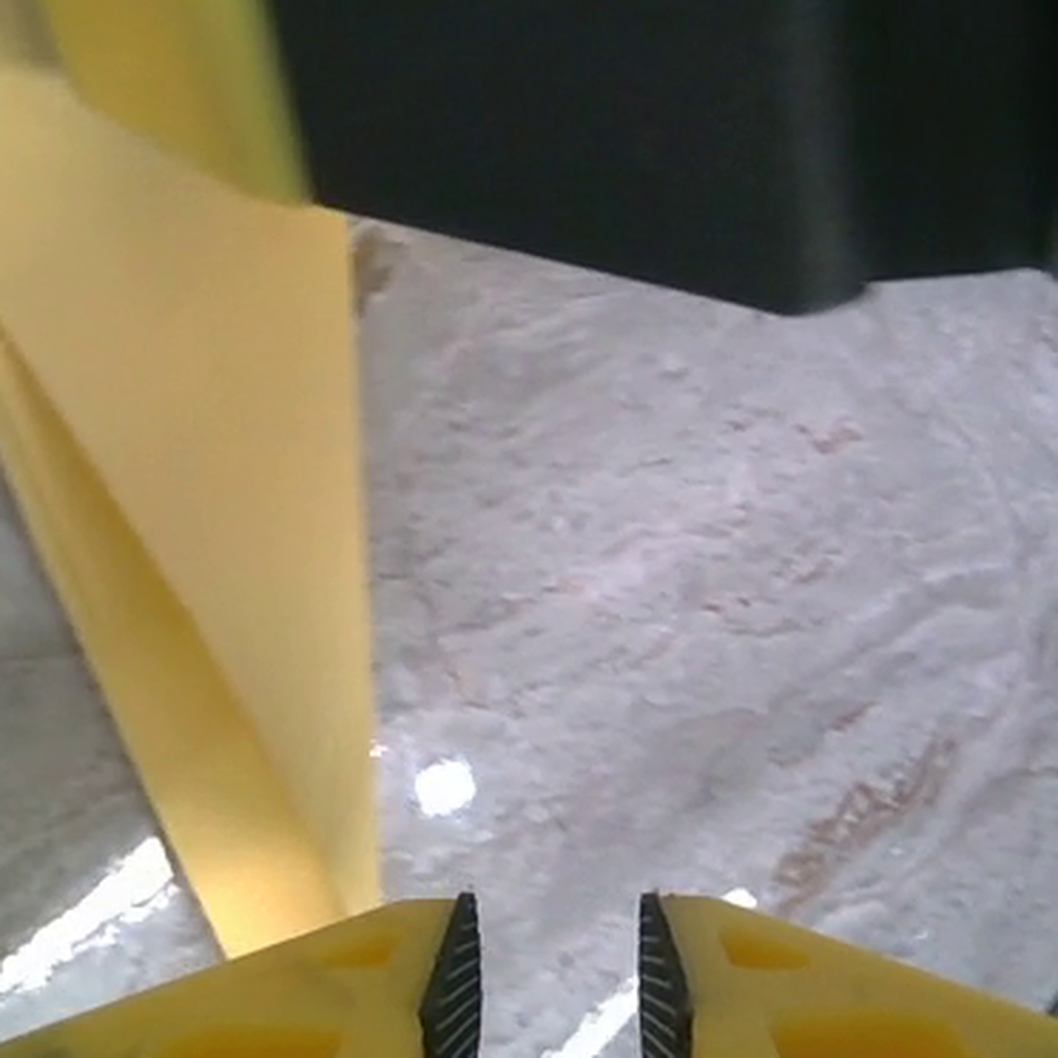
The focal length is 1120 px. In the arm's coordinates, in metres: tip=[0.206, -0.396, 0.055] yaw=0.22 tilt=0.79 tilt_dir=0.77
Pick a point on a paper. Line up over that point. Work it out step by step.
Paper: pixel (163, 422)
Spot straight below the gripper: (317, 831)
Gap right in the image ≈ -0.017 m
Gap up in the image ≈ 0.046 m
Image right, in the arm's axes = (cos(yaw), sin(yaw)) = (cos(0.22), sin(0.22)) = (0.976, 0.218)
Image up, in the arm's axes = (-sin(yaw), cos(yaw)) = (-0.218, 0.976)
Move = gap right * image right + gap up * image up = -0.017 * (0.976, 0.218) + 0.046 * (-0.218, 0.976) = (-0.027, 0.041) m
Goal = tip + move = (0.206, -0.396) + (-0.027, 0.041) = (0.179, -0.355) m
Distance to move = sqrt((-0.027)^2 + 0.041^2) = 0.049 m
Lined up already (within 0.02 m)? 0.049 >= 0.02, so no
